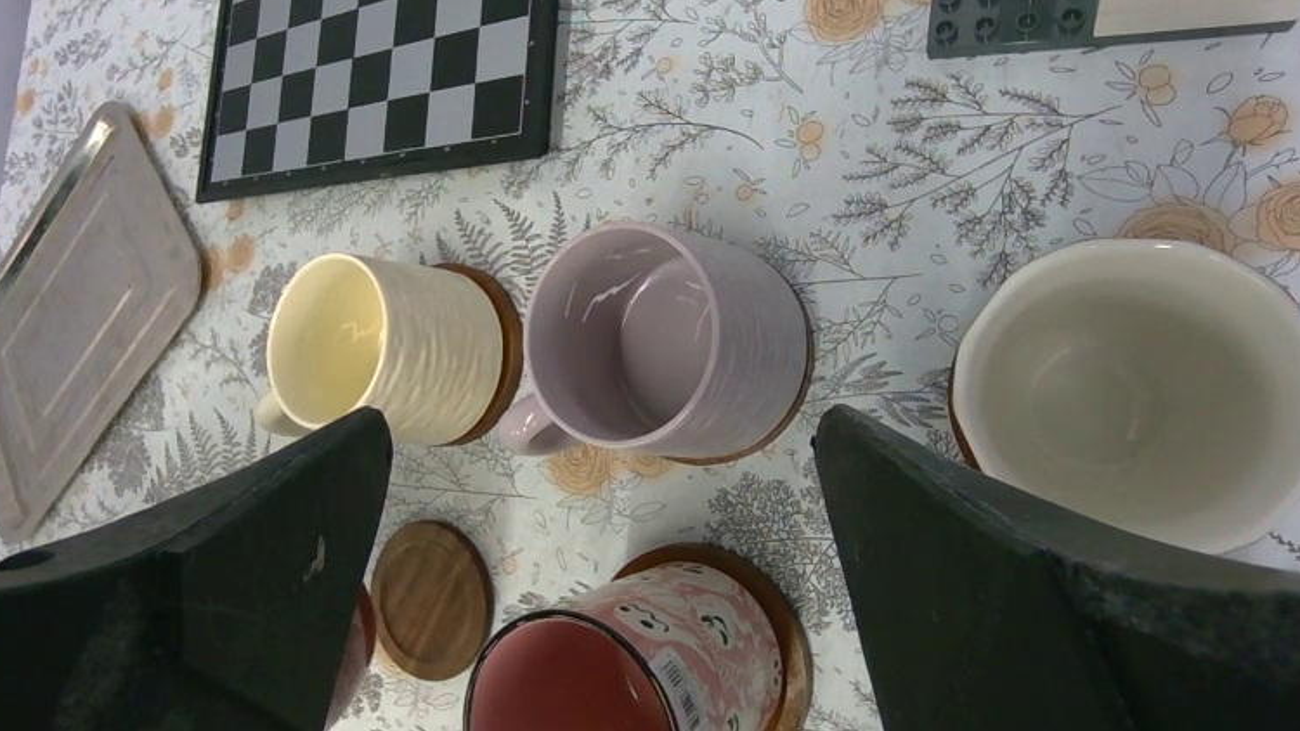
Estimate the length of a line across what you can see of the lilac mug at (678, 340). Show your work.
True size ≈ 12.3 cm
Endpoints: (523, 336), (807, 345)
Size in the image = sqrt((807 - 523)^2 + (345 - 336)^2) = 284 px
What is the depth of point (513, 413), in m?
0.331
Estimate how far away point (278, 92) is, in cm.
53.8
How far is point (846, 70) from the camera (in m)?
0.362
